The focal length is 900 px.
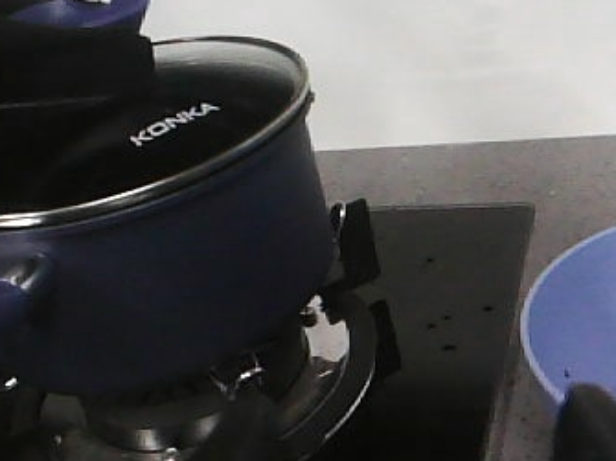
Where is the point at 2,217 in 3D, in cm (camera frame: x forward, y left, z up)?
(33.6, 10.6, 0.5)

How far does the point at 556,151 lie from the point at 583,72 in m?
0.057

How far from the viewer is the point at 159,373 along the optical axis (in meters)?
0.368

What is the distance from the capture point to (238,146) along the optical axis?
34.5 centimetres

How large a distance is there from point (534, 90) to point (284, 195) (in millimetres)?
309

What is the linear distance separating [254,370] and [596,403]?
28.5cm

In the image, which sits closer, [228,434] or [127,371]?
[228,434]

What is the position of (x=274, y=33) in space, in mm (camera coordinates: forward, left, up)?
(650, 23, 141)

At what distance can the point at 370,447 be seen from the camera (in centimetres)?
39.9

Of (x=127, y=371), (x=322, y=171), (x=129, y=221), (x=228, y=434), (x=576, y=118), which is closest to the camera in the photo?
(x=228, y=434)

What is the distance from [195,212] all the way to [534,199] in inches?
11.32

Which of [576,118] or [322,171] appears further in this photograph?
[322,171]

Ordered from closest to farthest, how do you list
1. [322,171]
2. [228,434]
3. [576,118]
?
[228,434], [576,118], [322,171]

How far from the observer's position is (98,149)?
355 millimetres

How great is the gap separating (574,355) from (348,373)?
0.380 ft

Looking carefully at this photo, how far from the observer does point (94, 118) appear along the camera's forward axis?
369mm

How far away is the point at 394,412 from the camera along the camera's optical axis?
0.414 m

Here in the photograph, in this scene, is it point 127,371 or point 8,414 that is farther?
point 8,414

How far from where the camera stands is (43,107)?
1.166 feet

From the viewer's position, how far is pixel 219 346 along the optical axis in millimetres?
368

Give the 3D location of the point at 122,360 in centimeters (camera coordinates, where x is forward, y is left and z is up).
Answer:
(36.3, 7.1, -5.0)

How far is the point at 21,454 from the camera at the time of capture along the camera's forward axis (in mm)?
439

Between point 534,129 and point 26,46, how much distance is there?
392 mm
